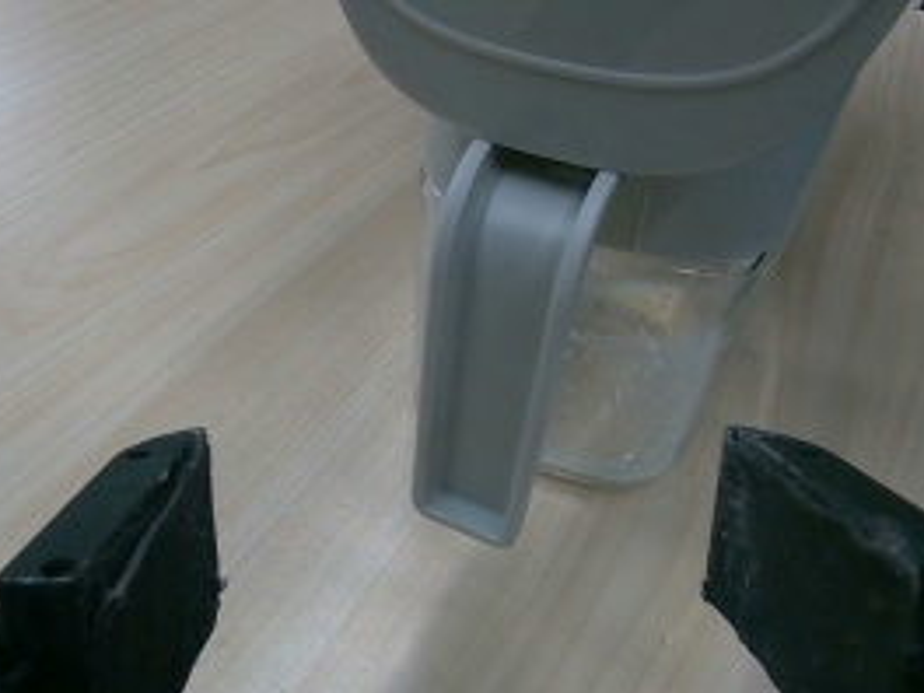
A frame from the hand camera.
the grey handle @ (526, 201) grip opening (cm) = 2.1
distance from camera to the grey handle @ (526, 201) (cm) = 11.1
3D dist the grey handle @ (526, 201) to the grey lid @ (631, 85) (cm) = 2.1
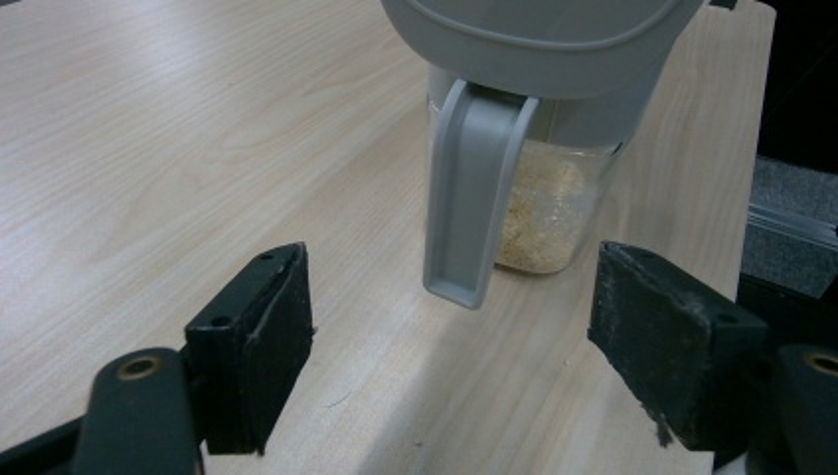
distance from camera to the grey handle @ (487, 115) (cm) = 11.1
3D dist the grey handle @ (487, 115) to the grey lid @ (546, 48) (cm) = 2.2
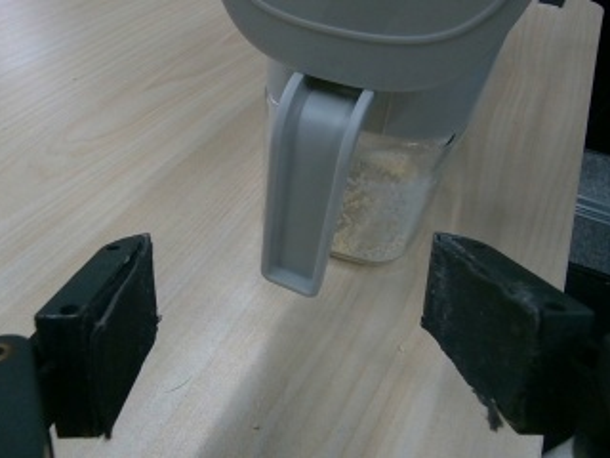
distance from camera to the grey handle @ (323, 107) (cm) = 11.0
3D dist the grey handle @ (323, 107) to the grey lid @ (382, 44) (cm) = 2.1
